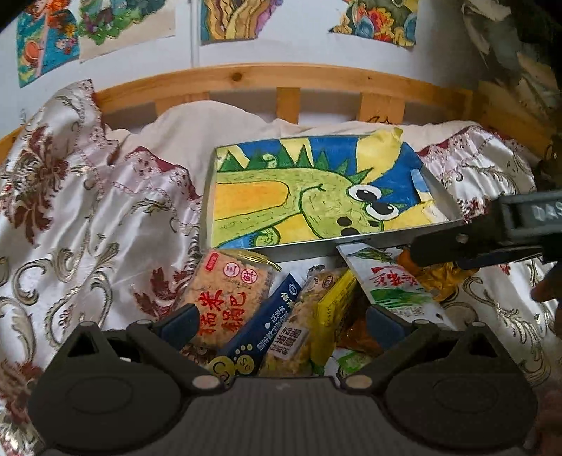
> The metal tray at (309, 252) or the dark blue packet at (262, 328): which one is nearer the camera? Reply in plain English.
The dark blue packet is in front.
> is the shiny flowered bedspread at (88, 210) further away than 20 cm from cam
Yes
> Can you tell me whether the yellow pack at (332, 303) or the wooden bed rail at (246, 77) is closer to the camera? Reply in plain English.
The yellow pack is closest.
> distance from camera to the orange rice-cracker pack at (225, 298)? Reply in plain English.
It's roughly 24.0 cm from the lens.
